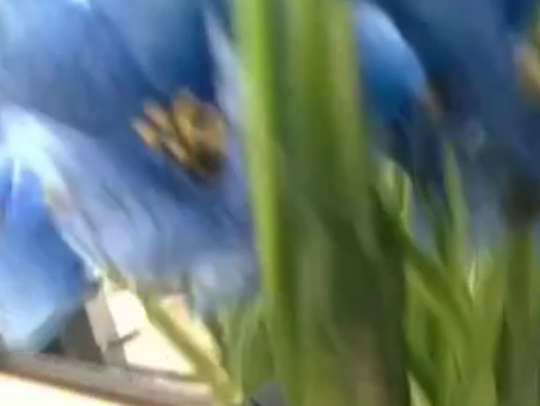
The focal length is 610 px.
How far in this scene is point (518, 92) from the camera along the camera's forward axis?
0.06 metres

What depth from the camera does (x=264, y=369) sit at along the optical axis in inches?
4.81

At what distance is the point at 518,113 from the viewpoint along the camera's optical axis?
60 millimetres

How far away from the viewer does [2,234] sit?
5.06 inches

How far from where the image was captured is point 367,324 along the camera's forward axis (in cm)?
6.7

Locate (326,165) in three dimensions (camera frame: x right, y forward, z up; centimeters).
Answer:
(0.6, 6.2, 0.4)

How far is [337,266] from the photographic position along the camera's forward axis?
6.5cm

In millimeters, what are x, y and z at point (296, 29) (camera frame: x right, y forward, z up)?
(3, 58, 16)

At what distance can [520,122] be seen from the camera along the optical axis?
0.06 m

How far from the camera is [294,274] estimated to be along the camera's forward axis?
0.219 ft

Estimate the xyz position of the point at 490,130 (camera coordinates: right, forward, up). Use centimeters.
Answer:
(2.3, 6.1, 0.8)

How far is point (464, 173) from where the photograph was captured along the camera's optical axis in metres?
0.06
